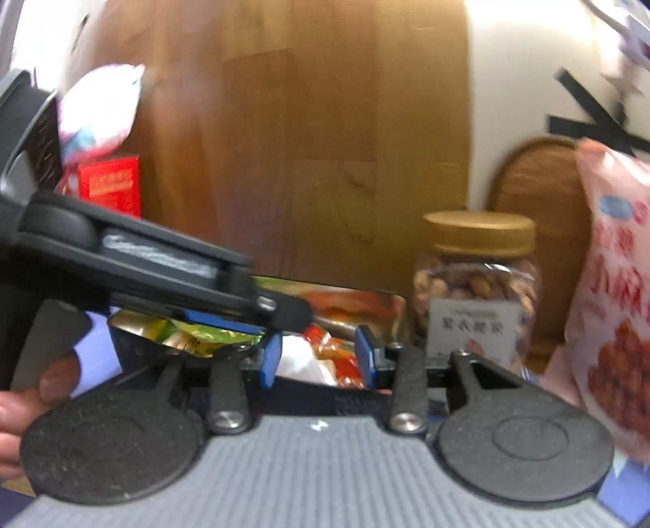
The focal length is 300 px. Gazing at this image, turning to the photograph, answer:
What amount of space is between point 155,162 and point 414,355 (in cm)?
42.4

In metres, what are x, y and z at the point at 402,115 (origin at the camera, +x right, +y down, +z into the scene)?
(0.078, -0.130, 0.242)

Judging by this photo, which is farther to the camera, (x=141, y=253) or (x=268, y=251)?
(x=268, y=251)

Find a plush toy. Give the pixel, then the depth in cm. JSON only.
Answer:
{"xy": [98, 109], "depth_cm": 26.8}

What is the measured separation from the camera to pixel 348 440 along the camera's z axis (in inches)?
1.90

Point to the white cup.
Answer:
(299,360)

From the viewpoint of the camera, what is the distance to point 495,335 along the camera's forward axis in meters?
0.169

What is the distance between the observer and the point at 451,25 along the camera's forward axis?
0.190 meters

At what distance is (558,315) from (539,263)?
0.059 meters

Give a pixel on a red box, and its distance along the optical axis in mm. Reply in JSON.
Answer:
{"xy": [110, 186], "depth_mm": 319}

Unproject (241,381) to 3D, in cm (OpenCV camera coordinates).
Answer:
(-2.0, 3.3, 7.5)

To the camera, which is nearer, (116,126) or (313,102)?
(313,102)

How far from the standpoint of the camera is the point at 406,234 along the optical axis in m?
0.283

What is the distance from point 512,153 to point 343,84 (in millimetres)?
167

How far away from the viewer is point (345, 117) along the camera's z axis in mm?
261

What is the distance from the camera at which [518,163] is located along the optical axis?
8.29 inches

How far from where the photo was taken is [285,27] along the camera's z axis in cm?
23.9

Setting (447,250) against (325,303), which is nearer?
(447,250)

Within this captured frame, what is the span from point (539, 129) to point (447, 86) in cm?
9.4

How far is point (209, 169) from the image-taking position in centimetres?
34.4
